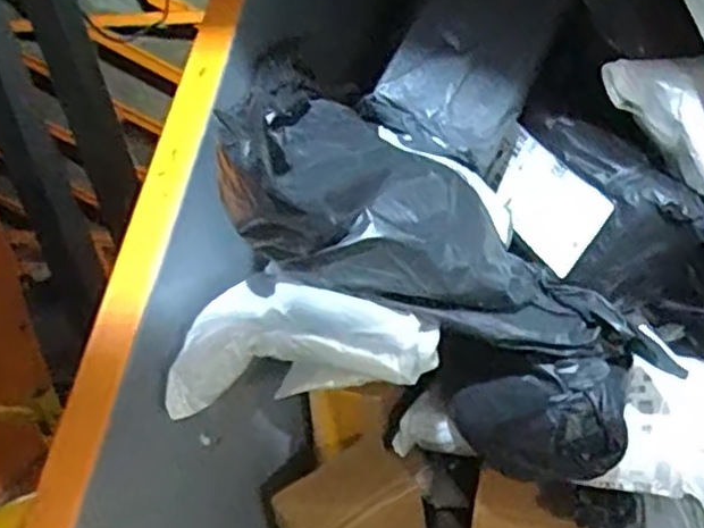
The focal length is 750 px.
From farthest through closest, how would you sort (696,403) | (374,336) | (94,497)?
(696,403) → (94,497) → (374,336)

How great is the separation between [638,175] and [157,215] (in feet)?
1.211

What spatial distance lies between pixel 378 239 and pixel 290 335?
0.282 ft

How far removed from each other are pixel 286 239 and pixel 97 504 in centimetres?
22.7

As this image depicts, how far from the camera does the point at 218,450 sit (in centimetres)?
64.8

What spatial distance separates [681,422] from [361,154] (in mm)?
325

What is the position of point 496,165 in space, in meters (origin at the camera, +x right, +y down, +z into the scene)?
(0.129, -0.088, 0.653)

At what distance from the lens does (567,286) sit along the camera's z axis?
56.7 centimetres

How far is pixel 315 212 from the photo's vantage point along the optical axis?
0.454m

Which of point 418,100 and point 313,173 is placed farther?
point 418,100

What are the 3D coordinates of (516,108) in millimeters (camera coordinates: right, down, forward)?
(135, -128, 601)

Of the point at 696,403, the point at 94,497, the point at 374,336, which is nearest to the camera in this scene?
the point at 374,336

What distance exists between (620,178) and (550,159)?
7.3cm

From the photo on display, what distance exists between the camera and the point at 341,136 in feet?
1.789

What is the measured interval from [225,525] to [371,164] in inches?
13.81

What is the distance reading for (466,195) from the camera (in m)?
0.528

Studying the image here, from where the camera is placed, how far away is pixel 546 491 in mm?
617

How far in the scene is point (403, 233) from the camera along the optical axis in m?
0.484

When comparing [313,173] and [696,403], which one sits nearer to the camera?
[313,173]

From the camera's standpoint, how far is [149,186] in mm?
567

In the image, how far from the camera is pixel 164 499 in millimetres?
599

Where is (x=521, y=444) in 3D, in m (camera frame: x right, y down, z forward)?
(0.120, 0.126, 0.522)
